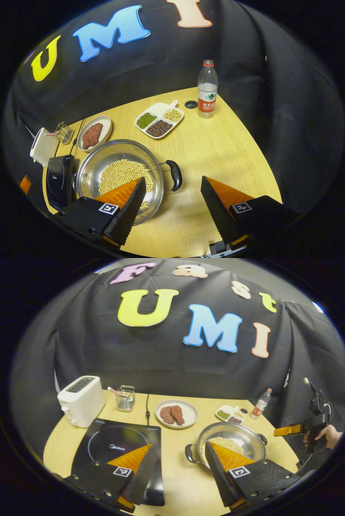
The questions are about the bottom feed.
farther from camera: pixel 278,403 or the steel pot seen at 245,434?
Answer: pixel 278,403
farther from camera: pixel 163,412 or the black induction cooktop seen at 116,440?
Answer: pixel 163,412
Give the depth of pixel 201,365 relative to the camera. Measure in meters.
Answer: 0.706 meters
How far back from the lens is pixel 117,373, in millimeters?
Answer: 684 millimeters
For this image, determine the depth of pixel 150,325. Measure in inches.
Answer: 22.1 inches
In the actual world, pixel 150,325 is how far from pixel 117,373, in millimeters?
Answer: 397 millimeters
